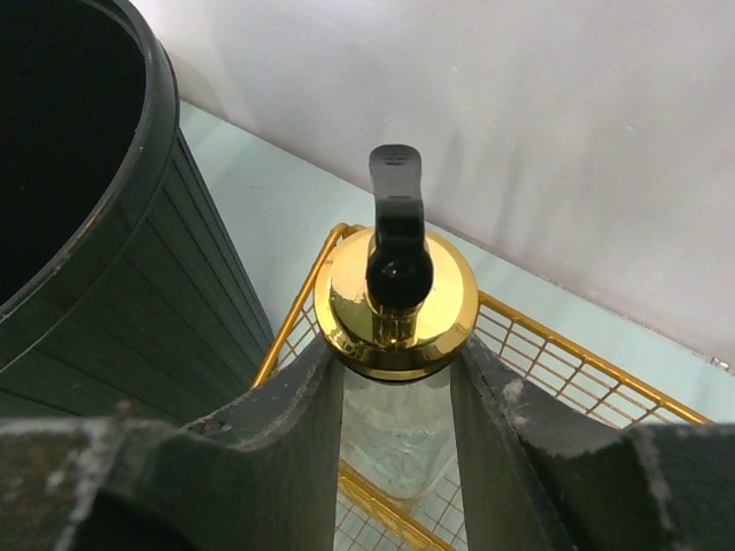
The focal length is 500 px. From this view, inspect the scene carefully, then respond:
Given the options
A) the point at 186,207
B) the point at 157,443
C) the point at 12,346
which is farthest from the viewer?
the point at 186,207

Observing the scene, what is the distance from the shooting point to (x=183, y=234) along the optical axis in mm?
221

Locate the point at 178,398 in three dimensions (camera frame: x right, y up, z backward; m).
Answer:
(-0.098, -0.064, -0.263)

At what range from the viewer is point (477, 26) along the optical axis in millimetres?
288

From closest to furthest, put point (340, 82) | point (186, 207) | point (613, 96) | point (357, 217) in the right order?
point (186, 207) < point (613, 96) < point (340, 82) < point (357, 217)

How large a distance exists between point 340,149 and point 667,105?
11.36 inches

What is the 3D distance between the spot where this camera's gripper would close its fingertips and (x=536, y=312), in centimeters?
30.6

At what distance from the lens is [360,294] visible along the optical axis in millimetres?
104

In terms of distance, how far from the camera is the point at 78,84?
0.277 meters

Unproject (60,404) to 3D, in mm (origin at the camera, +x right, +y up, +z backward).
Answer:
(-116, -49, -194)

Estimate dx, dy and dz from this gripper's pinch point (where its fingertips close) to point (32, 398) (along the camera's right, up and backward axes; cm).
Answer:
(-12.7, -2.6, -3.1)

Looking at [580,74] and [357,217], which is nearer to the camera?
[580,74]

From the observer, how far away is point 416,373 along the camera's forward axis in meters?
0.103

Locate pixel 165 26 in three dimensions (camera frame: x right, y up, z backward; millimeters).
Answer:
(-192, 239, -485)

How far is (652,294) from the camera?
0.376 m

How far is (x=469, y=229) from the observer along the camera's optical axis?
453 mm

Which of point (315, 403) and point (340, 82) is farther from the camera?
point (340, 82)

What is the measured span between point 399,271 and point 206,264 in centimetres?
18.3

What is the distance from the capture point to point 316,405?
0.092m

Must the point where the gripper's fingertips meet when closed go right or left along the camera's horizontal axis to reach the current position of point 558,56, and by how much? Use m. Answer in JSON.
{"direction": "right", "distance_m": 0.099}

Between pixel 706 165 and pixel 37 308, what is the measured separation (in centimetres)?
32.2

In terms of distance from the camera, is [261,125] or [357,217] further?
[261,125]

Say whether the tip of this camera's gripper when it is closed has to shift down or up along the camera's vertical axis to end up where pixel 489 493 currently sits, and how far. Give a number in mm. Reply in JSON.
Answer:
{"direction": "down", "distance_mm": 20}

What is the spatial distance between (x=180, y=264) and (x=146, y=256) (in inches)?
1.17

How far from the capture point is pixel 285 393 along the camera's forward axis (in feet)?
0.305

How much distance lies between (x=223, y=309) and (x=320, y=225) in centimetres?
21.4

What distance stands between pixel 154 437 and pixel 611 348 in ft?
1.387
